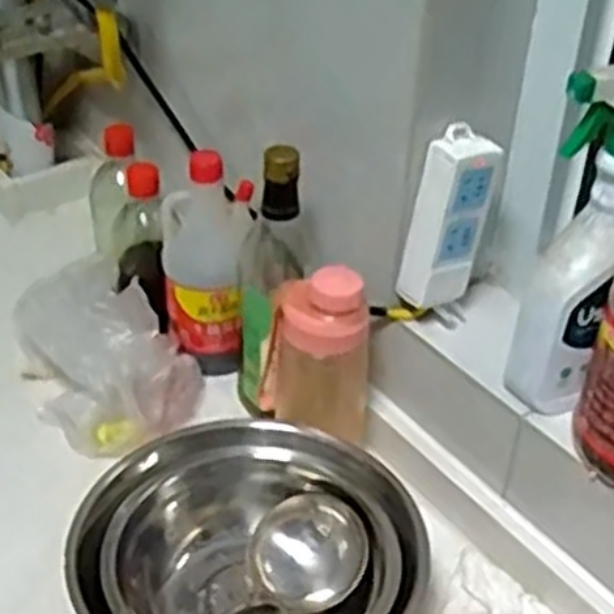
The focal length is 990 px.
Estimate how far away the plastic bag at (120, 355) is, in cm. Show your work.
Edges: (60, 269), (146, 443)
Physical span ~ 17.7 cm
Apparent span = sqrt((146 - 60)**2 + (443 - 269)**2) = 194 px
Depth = focal length * physical span / apparent span = 990 * 17.7 / 194 = 90.3 cm
